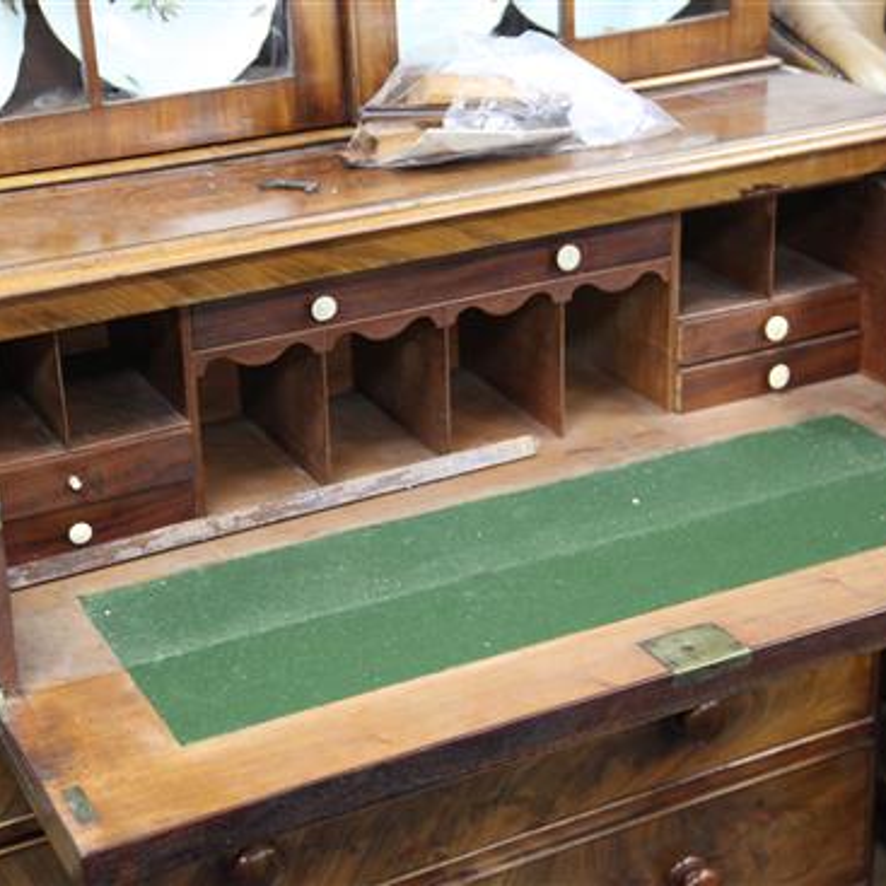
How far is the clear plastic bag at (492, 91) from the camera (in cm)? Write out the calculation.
Endpoints: (342, 156), (675, 120)
True size: about 33.6 cm
Size in the image = sqrt((675 - 342)^2 + (156 - 120)^2) = 335 px
Focal length: about 1910 px
Distance = focal length * true size / size in the image = 1910 * 33.6 / 335 = 191.6 cm
